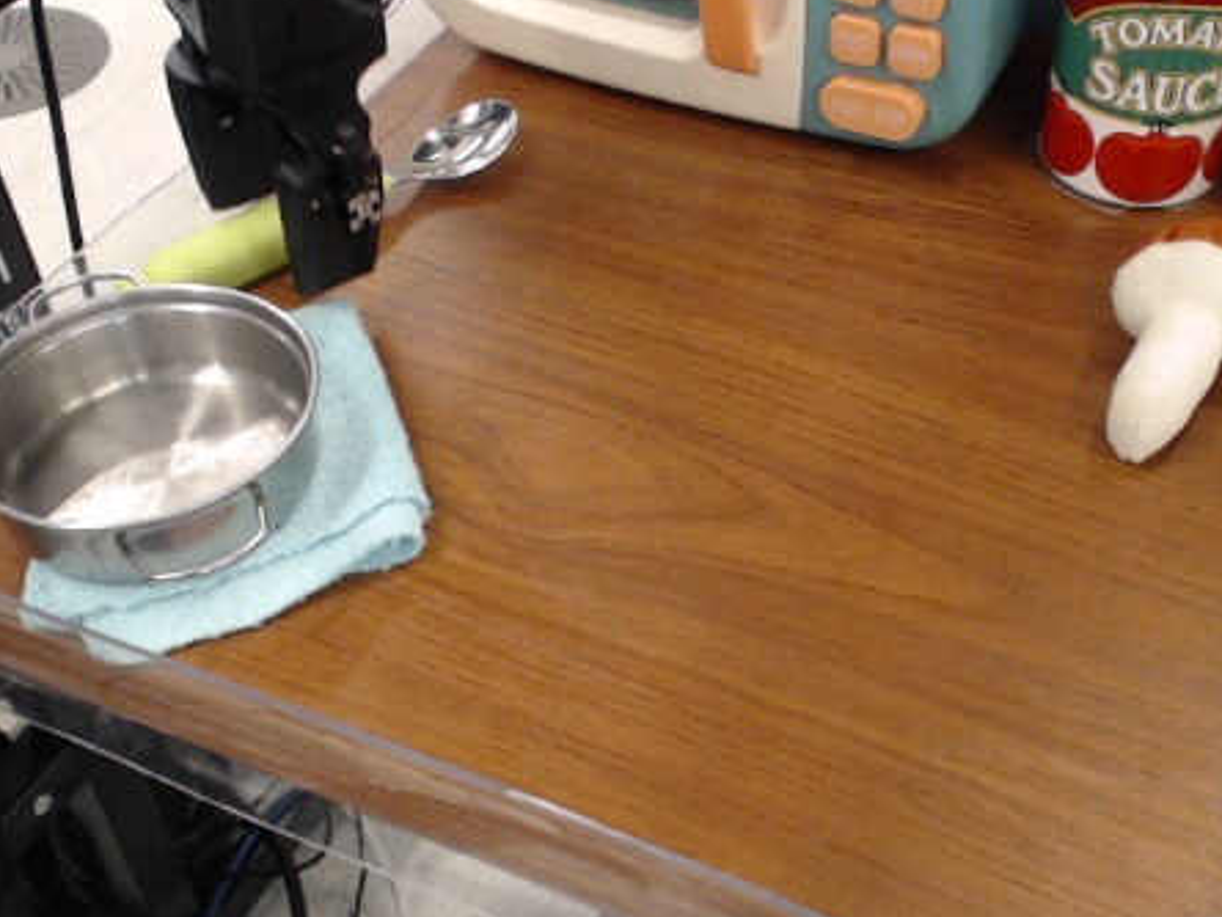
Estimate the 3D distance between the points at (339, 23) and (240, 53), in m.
0.03
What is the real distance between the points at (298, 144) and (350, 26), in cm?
3.9
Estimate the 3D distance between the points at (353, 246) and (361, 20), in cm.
7.0
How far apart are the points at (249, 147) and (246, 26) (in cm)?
8.4
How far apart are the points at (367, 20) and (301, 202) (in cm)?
5.8
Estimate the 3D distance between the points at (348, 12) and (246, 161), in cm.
8.4
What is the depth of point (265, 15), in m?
0.47
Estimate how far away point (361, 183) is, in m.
0.49
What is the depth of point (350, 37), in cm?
49.6
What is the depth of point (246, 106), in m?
0.51
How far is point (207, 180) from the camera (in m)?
0.54
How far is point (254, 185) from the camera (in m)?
0.56
